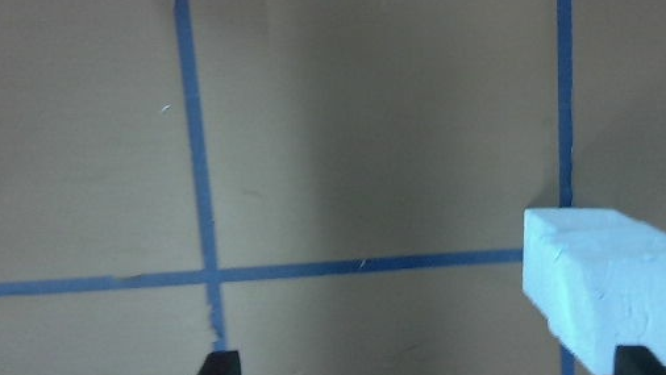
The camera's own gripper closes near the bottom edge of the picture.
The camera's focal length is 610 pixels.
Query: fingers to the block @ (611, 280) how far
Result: 180 millimeters
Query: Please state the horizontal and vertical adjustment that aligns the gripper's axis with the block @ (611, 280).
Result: 104 millimeters right and 27 millimeters down
